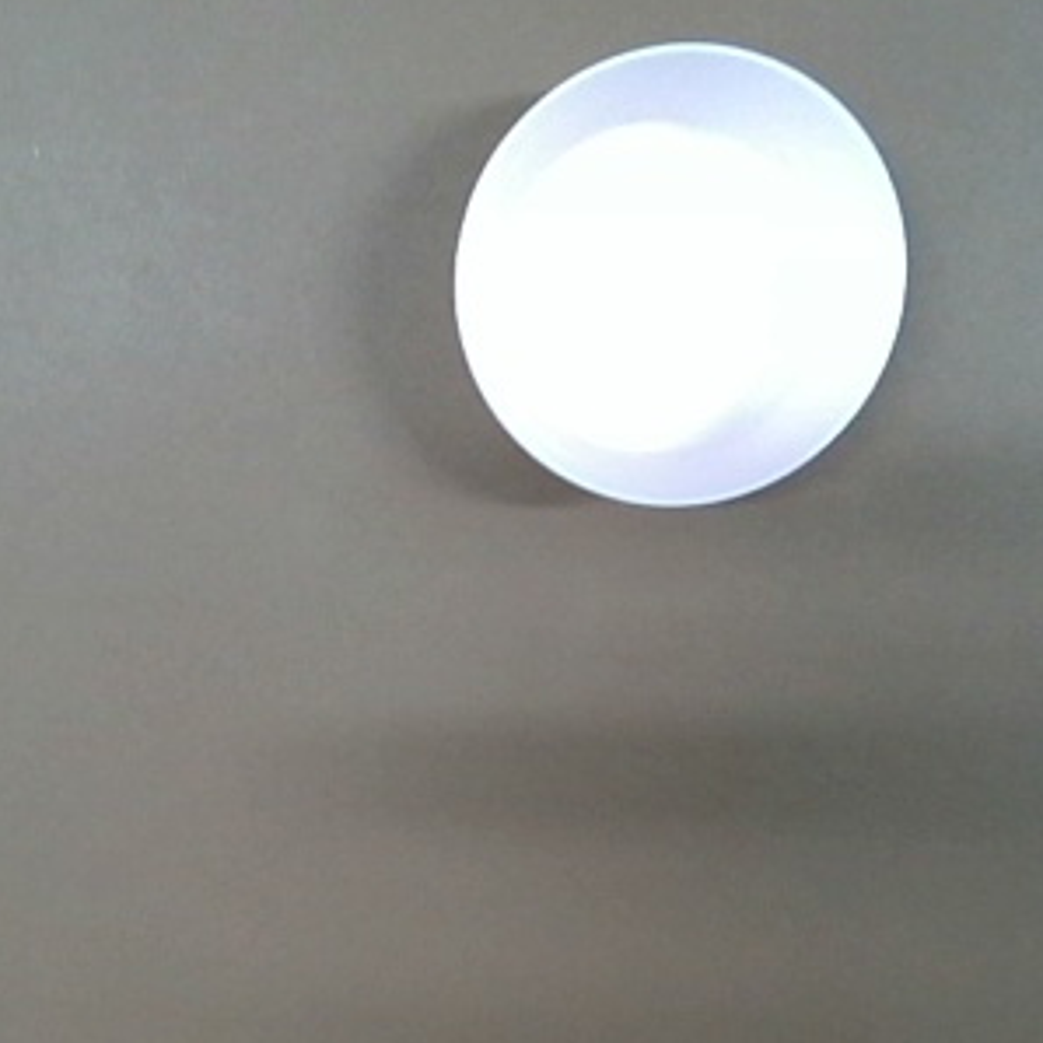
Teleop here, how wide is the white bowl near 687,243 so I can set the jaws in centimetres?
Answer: My estimate is 12.1 centimetres.
